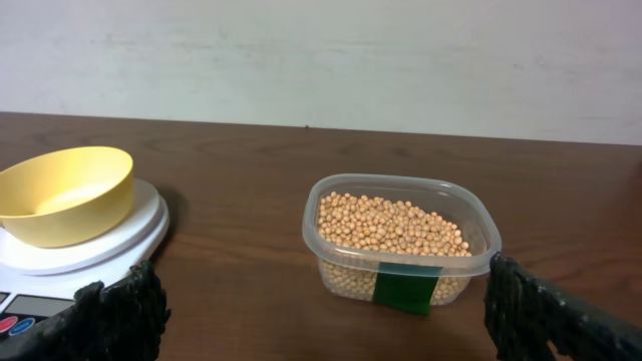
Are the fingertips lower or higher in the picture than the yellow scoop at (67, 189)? The fingertips are lower in the picture.
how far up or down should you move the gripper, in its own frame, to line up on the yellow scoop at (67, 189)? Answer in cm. It's 7.7 cm down.
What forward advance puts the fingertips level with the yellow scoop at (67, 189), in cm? The yellow scoop at (67, 189): 22.6 cm.
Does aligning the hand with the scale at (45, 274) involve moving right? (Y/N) N
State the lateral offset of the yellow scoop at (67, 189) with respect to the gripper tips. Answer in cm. 26.1 cm to the left or so.
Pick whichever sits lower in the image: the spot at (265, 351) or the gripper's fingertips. In the image, the spot at (265, 351) appears lower than the gripper's fingertips.
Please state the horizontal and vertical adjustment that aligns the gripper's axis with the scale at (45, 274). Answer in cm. The gripper should go 23.2 cm to the left and 11.6 cm down.
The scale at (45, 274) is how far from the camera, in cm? Looks like 27.3 cm.
